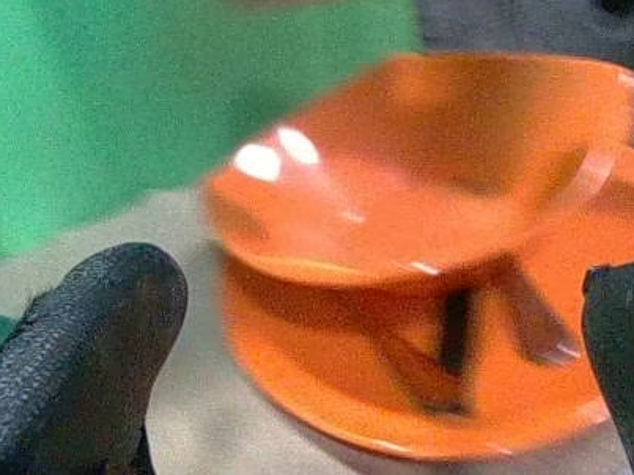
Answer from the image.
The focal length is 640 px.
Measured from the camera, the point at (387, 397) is 24 centimeters away.
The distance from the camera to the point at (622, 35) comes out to 67 centimeters.
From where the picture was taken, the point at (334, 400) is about 24 centimeters away.
